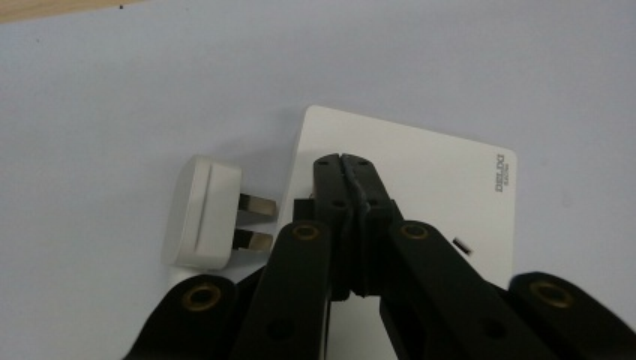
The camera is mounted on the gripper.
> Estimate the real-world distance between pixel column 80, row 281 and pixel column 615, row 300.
My estimate is 22.4 centimetres.
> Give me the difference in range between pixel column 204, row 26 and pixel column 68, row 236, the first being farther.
Roughly 2.7 centimetres farther from the camera.
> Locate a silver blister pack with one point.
I can't answer that: there isn't a silver blister pack in the photo.
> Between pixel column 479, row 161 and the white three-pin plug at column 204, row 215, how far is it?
That's roughly 10.1 centimetres.
